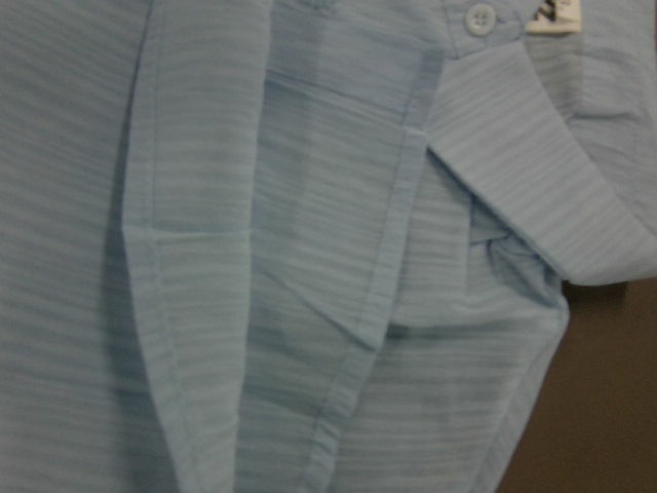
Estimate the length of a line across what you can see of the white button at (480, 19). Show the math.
True span ≈ 1.3 cm
Endpoints: (465, 19), (495, 19)
Span in the image = 495 − 465 = 30 px
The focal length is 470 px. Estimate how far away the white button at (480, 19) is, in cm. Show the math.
Distance from the camera = focal length × true span ÷ span in the image = 470 × 1.3 ÷ 30 = 20.4 cm
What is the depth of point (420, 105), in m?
0.182
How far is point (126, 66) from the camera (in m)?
0.163
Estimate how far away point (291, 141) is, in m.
0.171
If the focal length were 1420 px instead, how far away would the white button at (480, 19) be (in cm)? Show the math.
Distance from the camera = focal length × true span ÷ span in the image = 1420 × 1.3 ÷ 30 = 61.5 cm
